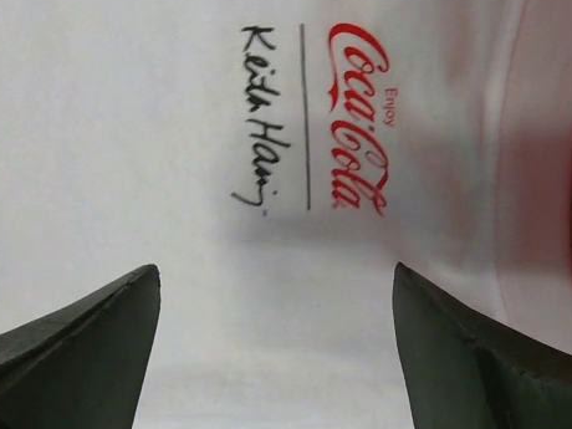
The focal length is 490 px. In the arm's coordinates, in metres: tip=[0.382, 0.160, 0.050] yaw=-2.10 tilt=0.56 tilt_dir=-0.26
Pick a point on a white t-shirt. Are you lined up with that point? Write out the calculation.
White t-shirt: pixel (265, 111)
Spot straight below the gripper: (292, 237)
Gap right in the image ≈ -0.009 m
Gap up in the image ≈ 0.046 m
Image right, in the arm's axes = (cos(yaw), sin(yaw)) = (cos(-2.10), sin(-2.10)) = (-0.505, -0.863)
Image up, in the arm's axes = (-sin(yaw), cos(yaw)) = (0.863, -0.505)
Move = gap right * image right + gap up * image up = -0.009 * (-0.505, -0.863) + 0.046 * (0.863, -0.505) = (0.044, -0.015) m
Goal = tip + move = (0.382, 0.160) + (0.044, -0.015) = (0.426, 0.145) m
Length of the move = sqrt(0.044^2 + (-0.015)^2) = 0.046 m
Lined up (within 0.02 m)? 0.046 >= 0.02, so no
